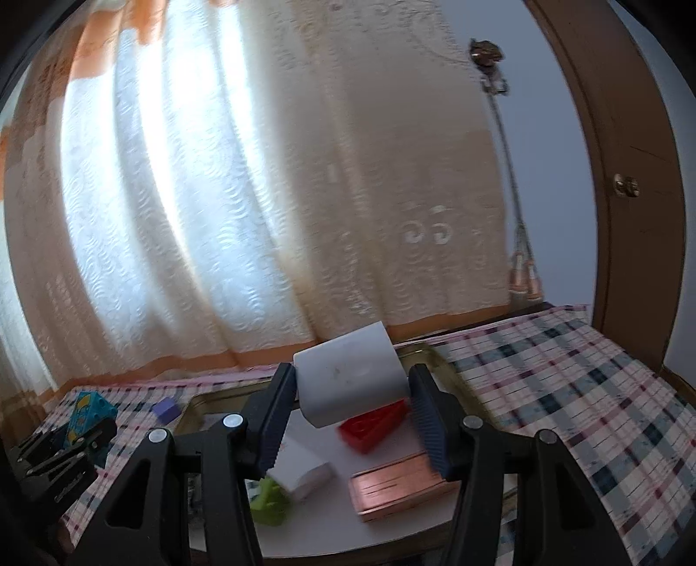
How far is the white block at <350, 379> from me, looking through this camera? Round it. 11 cm
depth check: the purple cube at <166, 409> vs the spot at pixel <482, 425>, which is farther the purple cube at <166, 409>
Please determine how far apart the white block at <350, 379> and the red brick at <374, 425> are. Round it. 13 cm
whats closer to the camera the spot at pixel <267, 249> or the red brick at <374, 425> the red brick at <374, 425>
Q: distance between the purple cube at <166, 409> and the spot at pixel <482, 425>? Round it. 40 cm
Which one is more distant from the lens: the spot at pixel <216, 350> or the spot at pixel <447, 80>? the spot at pixel <216, 350>
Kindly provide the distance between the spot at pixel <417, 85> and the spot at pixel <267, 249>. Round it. 29 cm
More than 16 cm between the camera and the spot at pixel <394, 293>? yes
